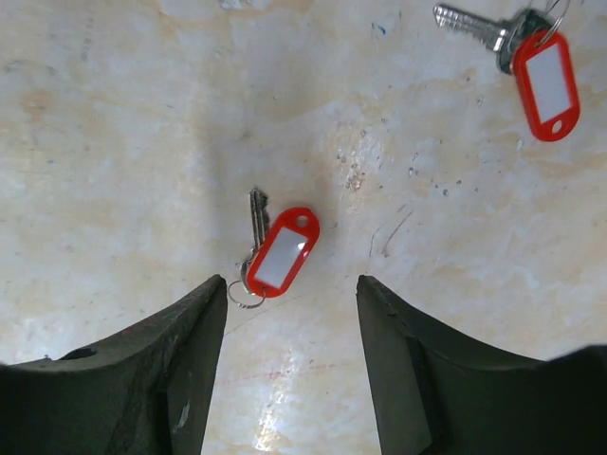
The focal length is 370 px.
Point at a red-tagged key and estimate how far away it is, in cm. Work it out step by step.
Position in the image: (542, 65)
Edges: (535, 34), (559, 139)
Size in the image = sqrt((559 - 535)**2 + (139 - 34)**2) = 108 px
Physical size ~ 4.9 cm
Distance = focal length * physical size / size in the image = 370 * 4.9 / 108 = 16.8 cm
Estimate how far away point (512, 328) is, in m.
0.21
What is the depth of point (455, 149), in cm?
16.9
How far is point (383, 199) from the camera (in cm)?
17.5
